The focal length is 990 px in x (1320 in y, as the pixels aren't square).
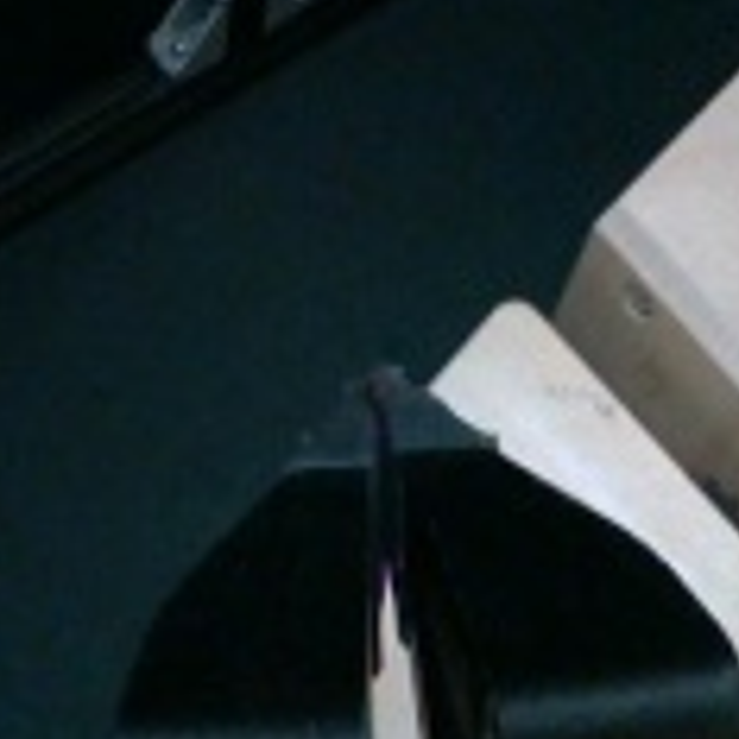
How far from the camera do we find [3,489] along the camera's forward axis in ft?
0.850

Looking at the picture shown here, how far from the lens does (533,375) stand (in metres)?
0.218

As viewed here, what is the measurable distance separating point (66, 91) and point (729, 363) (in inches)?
7.97

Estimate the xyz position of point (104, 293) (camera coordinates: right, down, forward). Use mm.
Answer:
(-78, -17, 289)

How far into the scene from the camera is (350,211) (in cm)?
32.1

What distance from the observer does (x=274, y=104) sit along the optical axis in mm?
334

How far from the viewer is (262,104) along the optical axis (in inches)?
13.09

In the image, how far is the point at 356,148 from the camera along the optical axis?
1.090 feet

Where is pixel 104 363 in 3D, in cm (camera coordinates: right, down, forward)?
(-7.5, -0.2, 28.0)

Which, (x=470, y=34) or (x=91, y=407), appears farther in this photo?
(x=470, y=34)

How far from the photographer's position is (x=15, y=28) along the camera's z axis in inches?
10.81

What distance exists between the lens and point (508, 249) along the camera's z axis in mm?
327

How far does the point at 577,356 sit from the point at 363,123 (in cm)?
12.8

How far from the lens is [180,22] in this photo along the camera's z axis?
0.316 metres

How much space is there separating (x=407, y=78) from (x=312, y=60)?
0.113 feet

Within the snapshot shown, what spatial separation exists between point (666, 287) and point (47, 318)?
0.558 ft

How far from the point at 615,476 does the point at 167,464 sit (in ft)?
0.401

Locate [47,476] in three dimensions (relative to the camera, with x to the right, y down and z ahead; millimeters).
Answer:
(-85, 21, 263)

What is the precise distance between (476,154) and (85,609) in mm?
175
